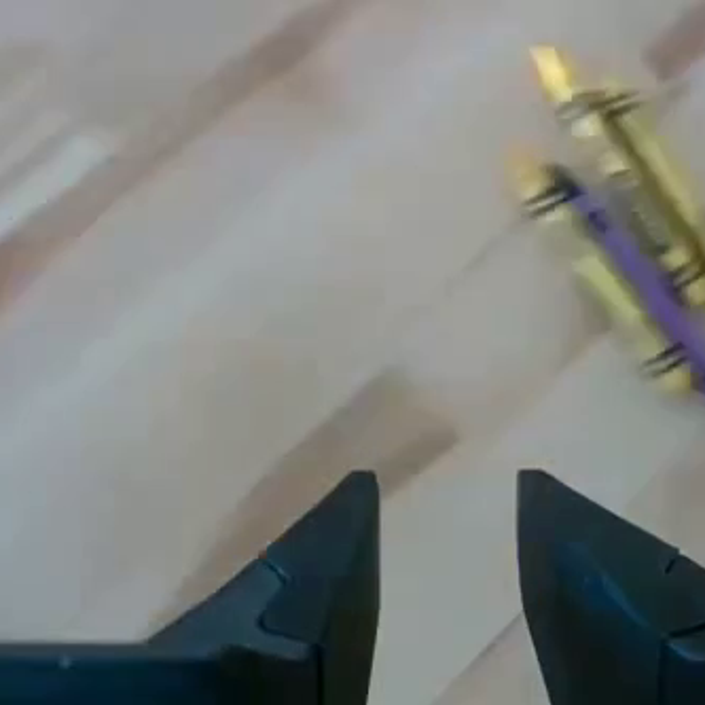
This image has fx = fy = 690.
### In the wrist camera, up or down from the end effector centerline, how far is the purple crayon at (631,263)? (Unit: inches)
Move 0.7 inches up.

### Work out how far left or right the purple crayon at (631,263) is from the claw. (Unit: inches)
Roughly 2.6 inches right for the purple crayon at (631,263).

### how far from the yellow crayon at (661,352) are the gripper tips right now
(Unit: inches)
5.4 inches.

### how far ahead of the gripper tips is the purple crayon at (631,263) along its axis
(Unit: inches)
Roughly 4.8 inches.

